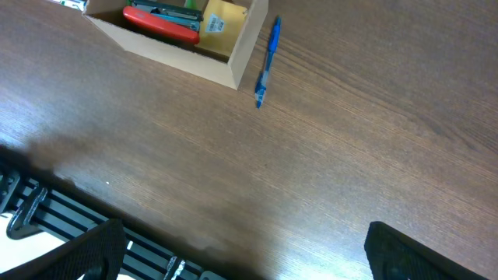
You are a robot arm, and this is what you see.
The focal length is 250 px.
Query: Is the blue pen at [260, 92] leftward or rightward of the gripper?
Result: It's right for the blue pen at [260, 92].
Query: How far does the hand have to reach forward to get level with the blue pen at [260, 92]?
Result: 30.4 cm.
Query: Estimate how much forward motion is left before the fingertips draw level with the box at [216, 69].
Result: Something like 26.0 cm.
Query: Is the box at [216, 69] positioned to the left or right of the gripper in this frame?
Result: I'm going with left.
